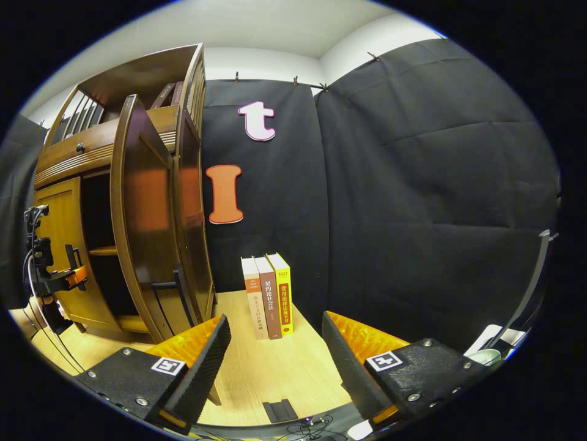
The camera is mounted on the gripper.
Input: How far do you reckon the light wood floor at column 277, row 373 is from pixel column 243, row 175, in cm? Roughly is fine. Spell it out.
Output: One hundred centimetres.
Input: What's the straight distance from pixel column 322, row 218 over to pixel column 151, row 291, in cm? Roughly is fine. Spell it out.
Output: One hundred four centimetres.
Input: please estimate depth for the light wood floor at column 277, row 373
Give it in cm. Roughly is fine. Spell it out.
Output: Thirty-seven centimetres.
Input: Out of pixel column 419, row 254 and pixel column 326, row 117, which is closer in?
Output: Pixel column 419, row 254.
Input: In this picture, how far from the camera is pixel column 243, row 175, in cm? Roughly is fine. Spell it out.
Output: One hundred one centimetres.
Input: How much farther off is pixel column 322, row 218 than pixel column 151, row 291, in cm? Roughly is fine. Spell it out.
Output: Ninety-eight centimetres.
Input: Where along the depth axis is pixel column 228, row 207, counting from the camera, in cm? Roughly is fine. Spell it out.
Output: Ninety-nine centimetres.
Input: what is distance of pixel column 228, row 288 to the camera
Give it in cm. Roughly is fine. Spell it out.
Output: One hundred two centimetres.
